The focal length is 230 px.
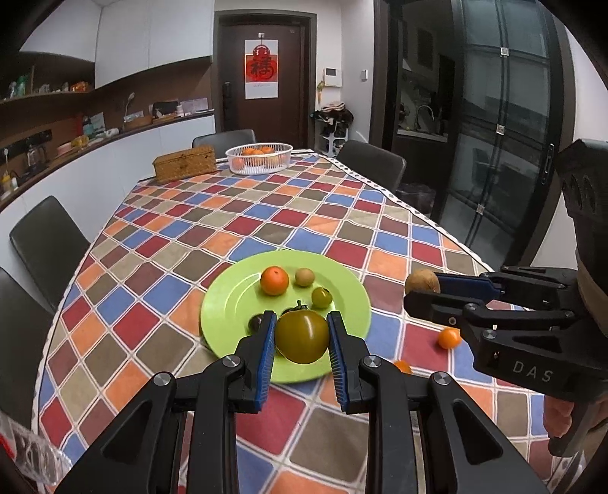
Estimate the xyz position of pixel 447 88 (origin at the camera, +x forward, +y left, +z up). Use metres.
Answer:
(2.012, -1.924, 2.245)

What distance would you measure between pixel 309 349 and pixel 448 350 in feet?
0.828

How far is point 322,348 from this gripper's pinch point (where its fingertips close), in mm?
29

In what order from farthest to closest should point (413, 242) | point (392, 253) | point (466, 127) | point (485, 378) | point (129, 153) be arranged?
point (129, 153), point (466, 127), point (413, 242), point (392, 253), point (485, 378)

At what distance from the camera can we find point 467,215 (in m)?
1.166

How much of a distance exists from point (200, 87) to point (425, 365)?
2283 millimetres

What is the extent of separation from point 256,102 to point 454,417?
2501 millimetres

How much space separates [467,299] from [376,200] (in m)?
0.552

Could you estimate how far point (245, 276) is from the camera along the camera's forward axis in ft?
1.115

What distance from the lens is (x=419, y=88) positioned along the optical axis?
200.3 centimetres

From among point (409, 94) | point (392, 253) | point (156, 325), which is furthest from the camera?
point (409, 94)

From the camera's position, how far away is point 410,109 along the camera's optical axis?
7.051 feet

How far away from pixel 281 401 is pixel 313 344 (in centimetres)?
15.5

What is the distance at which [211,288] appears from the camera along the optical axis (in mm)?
310

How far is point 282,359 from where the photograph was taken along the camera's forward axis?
0.776 ft

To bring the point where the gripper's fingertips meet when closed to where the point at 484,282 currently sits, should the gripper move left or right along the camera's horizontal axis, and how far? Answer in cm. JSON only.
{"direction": "right", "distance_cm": 12.0}

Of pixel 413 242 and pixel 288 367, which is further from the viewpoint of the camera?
pixel 413 242

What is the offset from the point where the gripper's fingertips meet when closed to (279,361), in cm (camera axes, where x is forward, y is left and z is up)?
(10.2, 2.4, -7.6)

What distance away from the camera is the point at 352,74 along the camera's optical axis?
1655 mm

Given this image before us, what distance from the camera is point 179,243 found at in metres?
0.440

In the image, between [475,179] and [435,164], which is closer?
[475,179]

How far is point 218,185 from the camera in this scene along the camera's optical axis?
2.317 ft

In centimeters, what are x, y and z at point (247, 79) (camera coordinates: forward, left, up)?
(173.5, 51.7, 173.0)

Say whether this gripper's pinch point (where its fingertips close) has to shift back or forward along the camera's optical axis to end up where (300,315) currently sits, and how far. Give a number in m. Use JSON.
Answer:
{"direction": "back", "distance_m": 0.024}

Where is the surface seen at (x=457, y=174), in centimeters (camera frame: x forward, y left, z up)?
(115.8, -97.5, 52.1)

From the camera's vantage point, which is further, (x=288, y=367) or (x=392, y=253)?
(x=392, y=253)

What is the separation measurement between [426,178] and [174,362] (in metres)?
2.696
